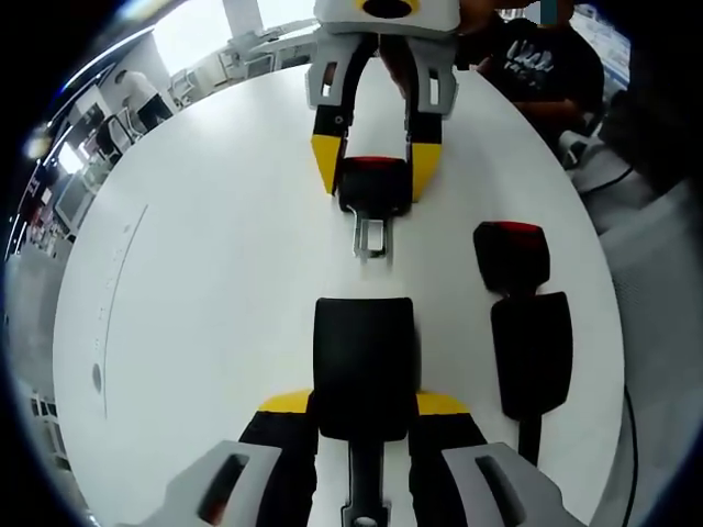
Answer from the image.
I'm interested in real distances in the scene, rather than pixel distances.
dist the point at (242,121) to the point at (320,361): 14 in
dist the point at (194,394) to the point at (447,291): 8 in
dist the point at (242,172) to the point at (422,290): 8 in
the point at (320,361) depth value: 4 in
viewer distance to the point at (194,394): 5 in
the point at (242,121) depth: 10 in
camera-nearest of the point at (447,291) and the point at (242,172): the point at (447,291)
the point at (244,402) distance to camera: 5 in
